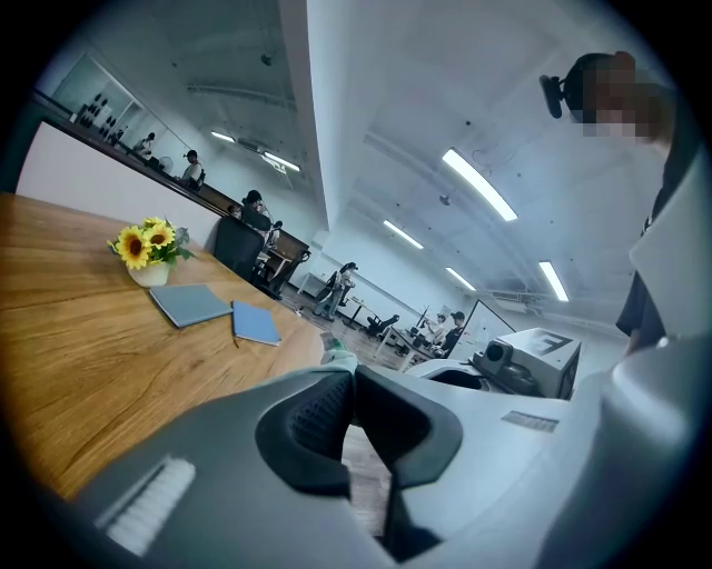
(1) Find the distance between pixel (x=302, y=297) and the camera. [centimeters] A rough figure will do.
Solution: Close to 469 centimeters.
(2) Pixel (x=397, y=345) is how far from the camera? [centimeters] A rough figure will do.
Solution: The depth is 495 centimeters.
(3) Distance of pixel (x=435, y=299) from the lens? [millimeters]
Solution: Pixel (x=435, y=299) sits about 5185 millimeters away.
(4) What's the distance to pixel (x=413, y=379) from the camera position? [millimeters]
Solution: I'd say 84 millimeters.
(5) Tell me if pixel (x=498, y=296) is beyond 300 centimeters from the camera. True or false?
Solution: True
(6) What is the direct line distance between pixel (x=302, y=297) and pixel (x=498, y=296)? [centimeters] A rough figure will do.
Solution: Around 586 centimeters, point to point.
